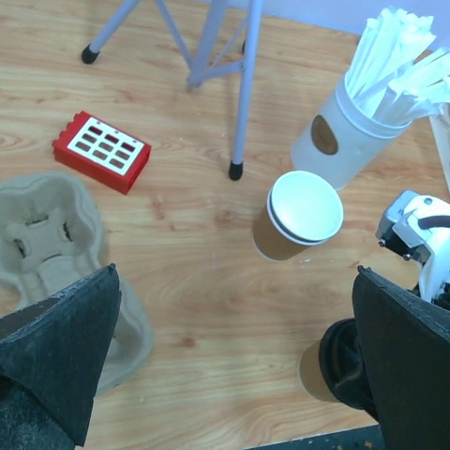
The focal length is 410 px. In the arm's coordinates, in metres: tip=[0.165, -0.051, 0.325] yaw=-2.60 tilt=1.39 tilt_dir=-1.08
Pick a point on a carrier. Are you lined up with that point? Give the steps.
Carrier: pixel (37, 230)
Where the gripper would land if it went straight down: (142, 384)
Gap right in the image ≈ -0.128 m
Gap up in the image ≈ 0.136 m
Image right, in the arm's axes = (cos(yaw), sin(yaw)) = (cos(-2.60), sin(-2.60)) = (-0.857, -0.516)
Image up, in the arm's axes = (-sin(yaw), cos(yaw)) = (0.516, -0.857)
Move = gap right × image right + gap up × image up = -0.128 × (-0.857, -0.516) + 0.136 × (0.516, -0.857) = (0.180, -0.051) m
New position = tip + move = (0.165, -0.051) + (0.180, -0.051) = (0.345, -0.102) m
Distance to move = √(0.180² + (-0.051)²) = 0.187 m
Lined up (within 0.02 m)? 0.187 ≥ 0.02, so no
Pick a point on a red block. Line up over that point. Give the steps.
Red block: pixel (101, 153)
Where the gripper would land if it went straight down: (142, 384)
Gap right in the image ≈ -0.082 m
Gap up in the image ≈ 0.251 m
Image right, in the arm's axes = (cos(yaw), sin(yaw)) = (cos(-2.60), sin(-2.60)) = (-0.857, -0.516)
Image up, in the arm's axes = (-sin(yaw), cos(yaw)) = (0.516, -0.857)
Move = gap right × image right + gap up × image up = -0.082 × (-0.857, -0.516) + 0.251 × (0.516, -0.857) = (0.200, -0.173) m
New position = tip + move = (0.165, -0.051) + (0.200, -0.173) = (0.365, -0.224) m
Distance to move = √(0.200² + (-0.173)²) = 0.264 m
Lined up before moving (within 0.02 m)? 0.264 ≥ 0.02, so no
